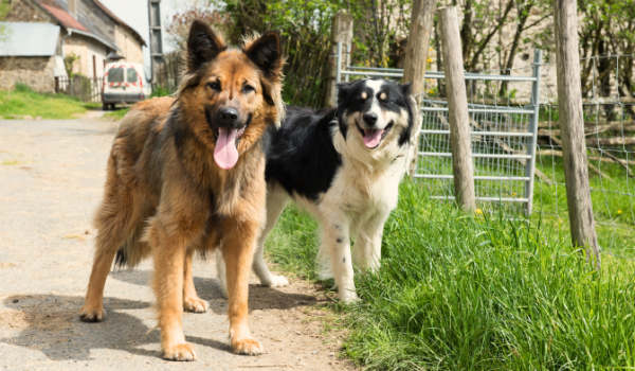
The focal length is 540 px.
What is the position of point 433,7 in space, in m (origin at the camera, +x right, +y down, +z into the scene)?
(1.11, -1.70, 5.18)

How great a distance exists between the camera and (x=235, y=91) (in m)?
3.20

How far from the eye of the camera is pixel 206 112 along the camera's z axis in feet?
10.5

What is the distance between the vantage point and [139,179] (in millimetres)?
3740

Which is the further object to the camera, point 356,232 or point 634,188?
point 634,188

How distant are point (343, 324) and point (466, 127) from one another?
2056 mm

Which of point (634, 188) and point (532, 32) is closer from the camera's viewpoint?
point (634, 188)

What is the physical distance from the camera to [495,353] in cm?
277

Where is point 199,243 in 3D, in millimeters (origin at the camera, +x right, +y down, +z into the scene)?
(-733, 359, 3352)

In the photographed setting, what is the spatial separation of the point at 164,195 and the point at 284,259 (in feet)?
7.56

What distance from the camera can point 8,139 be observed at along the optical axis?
1238cm

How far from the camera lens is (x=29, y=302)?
394cm

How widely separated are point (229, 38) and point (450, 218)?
9696 millimetres

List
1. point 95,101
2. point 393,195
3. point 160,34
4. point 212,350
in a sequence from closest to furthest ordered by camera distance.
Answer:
point 212,350
point 393,195
point 160,34
point 95,101

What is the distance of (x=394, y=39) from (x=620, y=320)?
8305 millimetres

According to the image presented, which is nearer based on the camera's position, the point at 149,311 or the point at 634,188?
the point at 149,311

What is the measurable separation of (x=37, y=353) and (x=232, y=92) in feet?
6.19

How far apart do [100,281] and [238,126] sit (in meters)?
1.56

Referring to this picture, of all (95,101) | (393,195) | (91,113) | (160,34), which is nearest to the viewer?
(393,195)

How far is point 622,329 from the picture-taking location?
95.2 inches

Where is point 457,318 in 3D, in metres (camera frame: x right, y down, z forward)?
(0.77, 0.73, 2.96)

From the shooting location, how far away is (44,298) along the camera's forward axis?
13.3 feet

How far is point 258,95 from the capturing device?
10.9ft
